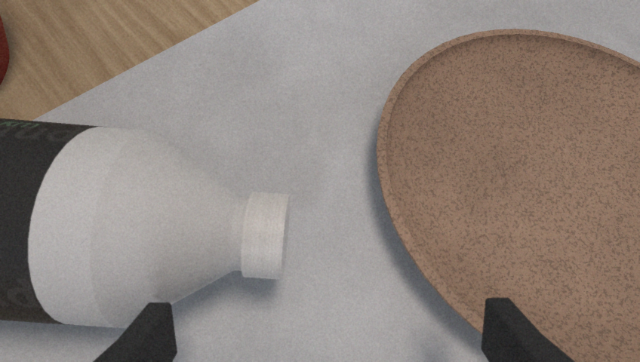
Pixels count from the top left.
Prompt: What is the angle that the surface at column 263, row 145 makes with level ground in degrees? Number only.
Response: 0

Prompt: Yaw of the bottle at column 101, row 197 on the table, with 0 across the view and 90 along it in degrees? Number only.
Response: 3

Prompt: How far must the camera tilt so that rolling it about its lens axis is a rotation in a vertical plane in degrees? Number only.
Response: 62

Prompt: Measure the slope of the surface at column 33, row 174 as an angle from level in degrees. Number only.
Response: 1

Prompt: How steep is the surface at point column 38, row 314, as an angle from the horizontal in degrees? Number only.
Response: 74

